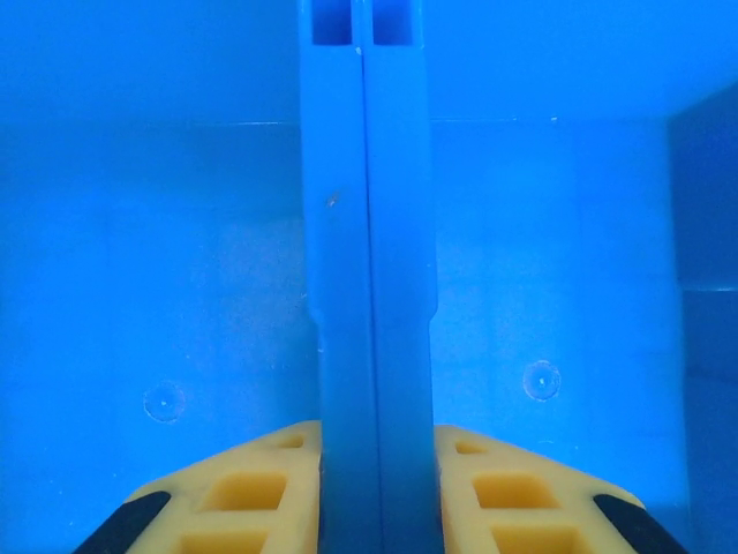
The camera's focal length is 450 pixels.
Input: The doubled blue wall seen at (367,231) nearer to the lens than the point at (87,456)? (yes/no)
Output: yes
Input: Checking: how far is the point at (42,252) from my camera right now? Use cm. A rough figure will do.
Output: 17 centimeters
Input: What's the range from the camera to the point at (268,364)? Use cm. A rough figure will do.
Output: 18 centimeters
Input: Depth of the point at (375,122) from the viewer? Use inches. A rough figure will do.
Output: 4 inches
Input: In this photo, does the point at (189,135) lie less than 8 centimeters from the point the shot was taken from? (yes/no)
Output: no
